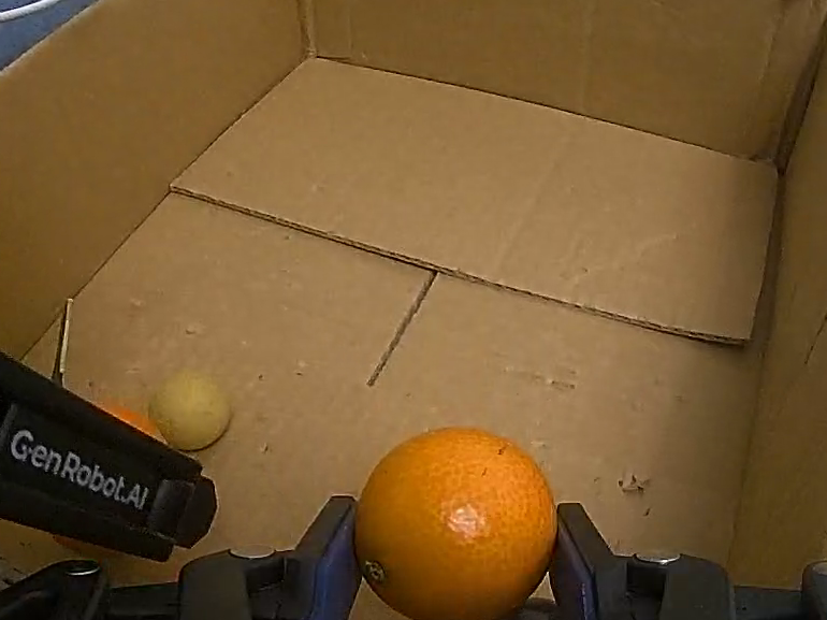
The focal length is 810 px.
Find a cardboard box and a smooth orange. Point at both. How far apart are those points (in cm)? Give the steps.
Cardboard box: at (396, 171), depth: about 36.5 cm
Smooth orange: at (455, 510), depth: about 12.4 cm
Gap in the image plane: about 10.5 cm
Depth gap = 36.5 - 12.4 = 24.1 cm
Total distance = sqrt(gap in the image plane^2 + depth gap^2) = sqrt(10.5^2 + 24.1^2) = 26.3 cm
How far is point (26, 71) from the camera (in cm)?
25.3
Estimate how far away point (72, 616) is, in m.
0.077
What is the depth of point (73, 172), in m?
0.292
